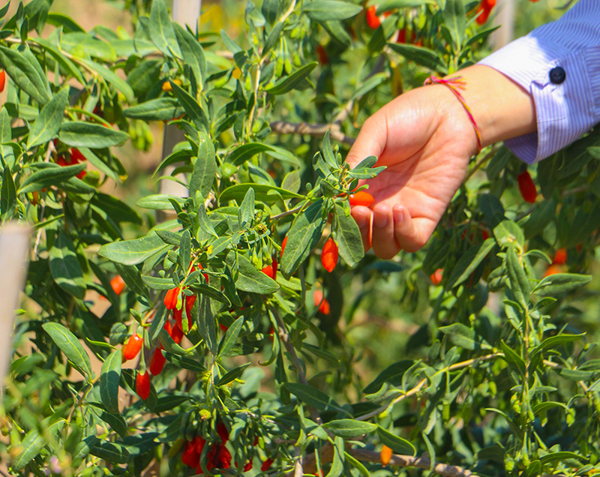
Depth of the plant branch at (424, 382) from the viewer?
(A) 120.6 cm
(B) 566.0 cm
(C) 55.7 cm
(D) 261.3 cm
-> (C)
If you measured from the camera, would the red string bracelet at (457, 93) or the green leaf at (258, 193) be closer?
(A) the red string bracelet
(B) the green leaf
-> (B)
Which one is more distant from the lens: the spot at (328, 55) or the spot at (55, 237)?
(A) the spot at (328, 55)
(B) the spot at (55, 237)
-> (A)
